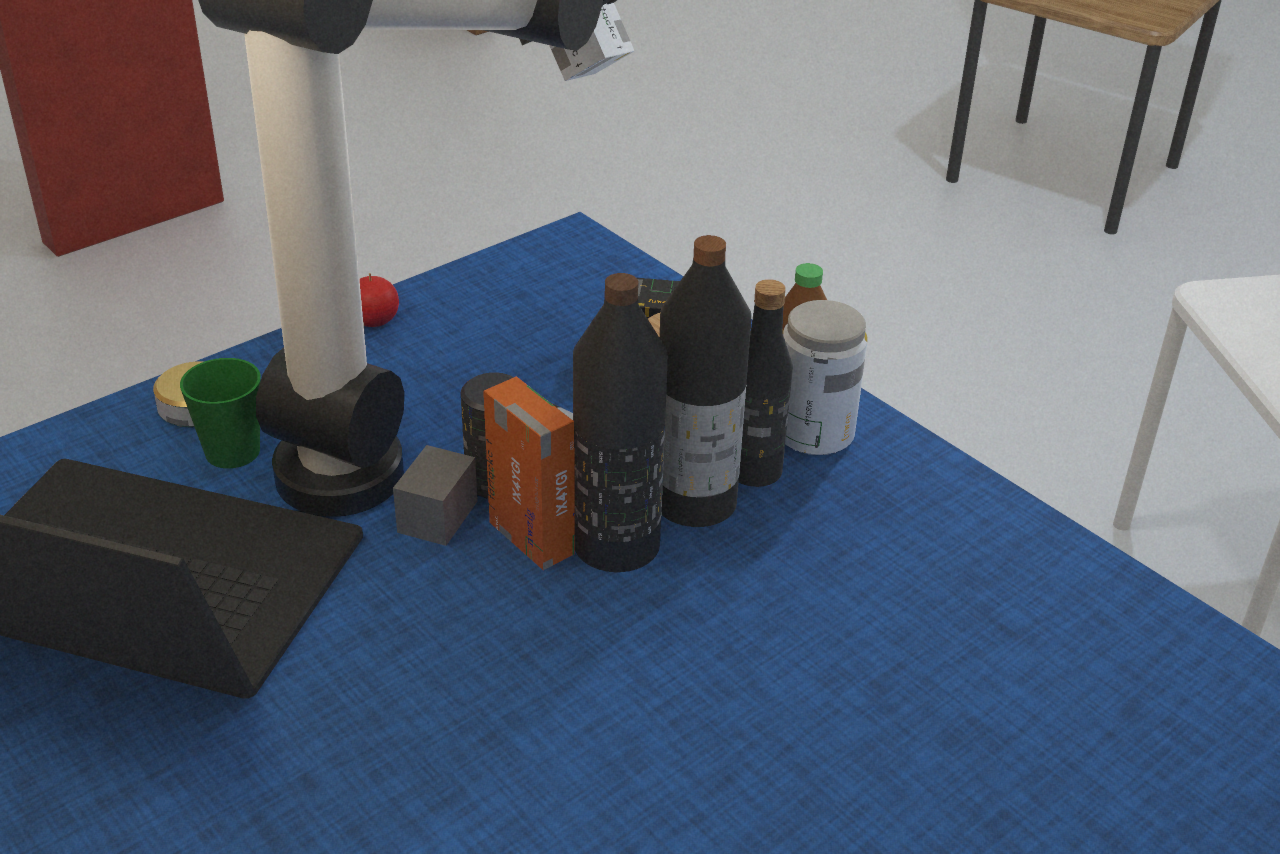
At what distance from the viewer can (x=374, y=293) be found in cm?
183.1

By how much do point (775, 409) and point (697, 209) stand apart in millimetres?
1860

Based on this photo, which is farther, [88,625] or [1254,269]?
[1254,269]

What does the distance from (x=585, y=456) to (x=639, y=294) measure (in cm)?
38.4

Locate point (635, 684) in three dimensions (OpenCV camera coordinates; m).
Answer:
(-0.004, 0.236, 1.412)

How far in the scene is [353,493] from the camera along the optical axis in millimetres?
1571

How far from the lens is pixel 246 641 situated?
4.682ft

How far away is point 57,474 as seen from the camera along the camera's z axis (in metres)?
1.613

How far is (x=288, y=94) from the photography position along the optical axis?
1.336 meters

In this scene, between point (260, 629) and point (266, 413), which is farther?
point (266, 413)

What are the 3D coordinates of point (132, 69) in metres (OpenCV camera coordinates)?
(-1.011, -0.712, 3.073)

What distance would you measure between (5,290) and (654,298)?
71.23 inches

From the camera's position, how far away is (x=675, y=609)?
1.491 meters

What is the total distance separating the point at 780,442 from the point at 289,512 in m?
0.512

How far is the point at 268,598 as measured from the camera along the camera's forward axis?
147.3cm

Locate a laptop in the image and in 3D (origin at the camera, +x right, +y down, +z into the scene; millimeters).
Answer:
(155, 592), at (-395, 135, 1259)

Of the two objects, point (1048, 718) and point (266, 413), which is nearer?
point (1048, 718)

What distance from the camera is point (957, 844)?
1277 mm
